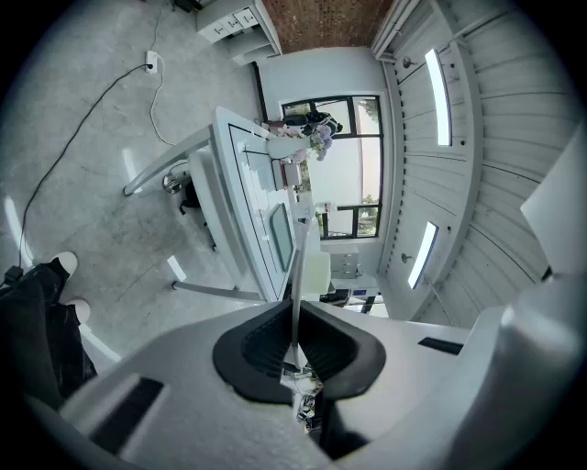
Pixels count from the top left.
Is it more than 5.3 feet from the camera to pixel column 181, row 276?

Nope

Is it more than 20 feet from the camera to pixel column 341, row 167?

Nope

Is it more than 19 feet from the camera to pixel column 339, row 202?

Nope

Is it more than 4 feet from the camera to pixel column 353, row 170?

Yep

Is it more than 30 feet from the camera to pixel column 369, row 228?

Nope

Is it more than 5 feet from the camera to pixel column 347, row 117?

Yep

Could you work out the distance between pixel column 353, row 170 and pixel column 369, row 228 (feet)?

It's about 5.5 feet.

